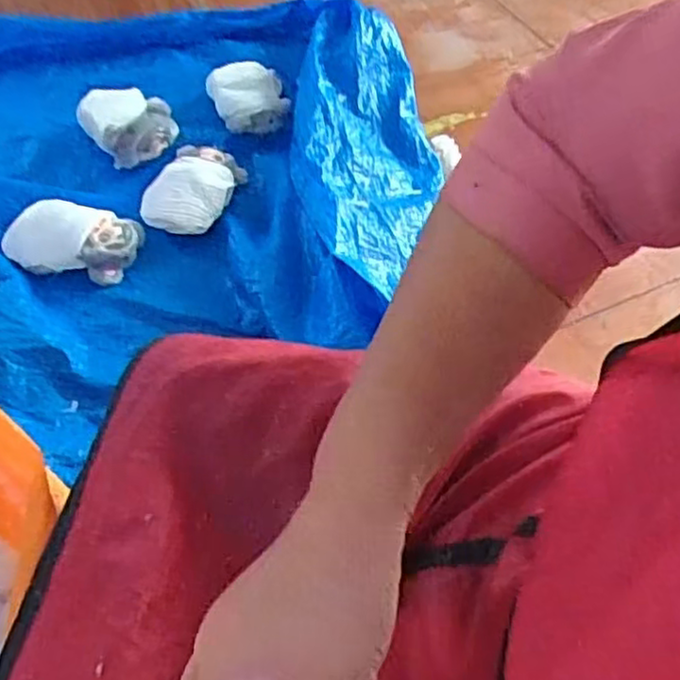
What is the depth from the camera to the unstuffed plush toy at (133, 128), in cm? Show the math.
Edge pixels: (79, 126), (178, 126)
Real span across the line of sight ≈ 15.6 cm
Apparent span = 178 - 79 = 99 px
Focal length ≈ 710 px
Depth = focal length · real span / apparent span = 710 · 15.6 / 99 = 111.9 cm
